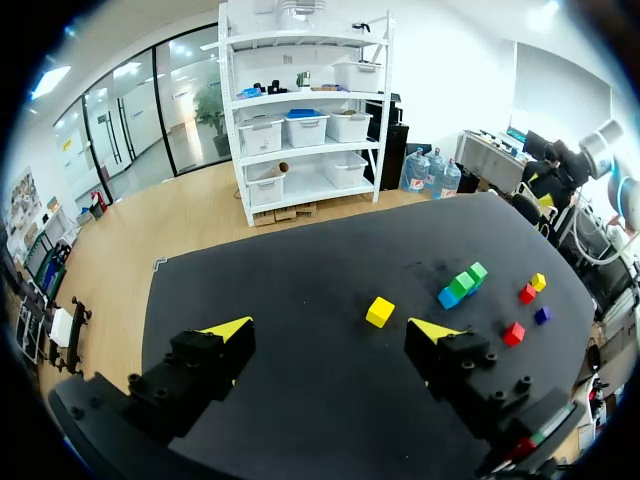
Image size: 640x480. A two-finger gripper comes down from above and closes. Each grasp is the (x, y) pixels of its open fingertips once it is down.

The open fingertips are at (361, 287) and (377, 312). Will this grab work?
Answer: No

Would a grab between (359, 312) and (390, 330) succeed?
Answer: Yes

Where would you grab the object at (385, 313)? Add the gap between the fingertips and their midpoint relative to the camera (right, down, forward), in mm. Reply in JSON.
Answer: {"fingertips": [[364, 307], [392, 323]], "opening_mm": 51, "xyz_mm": [76, 108, 304]}

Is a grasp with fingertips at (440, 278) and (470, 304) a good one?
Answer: Yes

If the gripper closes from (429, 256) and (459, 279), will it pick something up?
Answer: No

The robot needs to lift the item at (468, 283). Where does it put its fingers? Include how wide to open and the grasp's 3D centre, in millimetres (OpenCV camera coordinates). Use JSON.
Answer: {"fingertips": [[444, 281], [468, 301]], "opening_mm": 58, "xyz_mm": [216, 80, 306]}

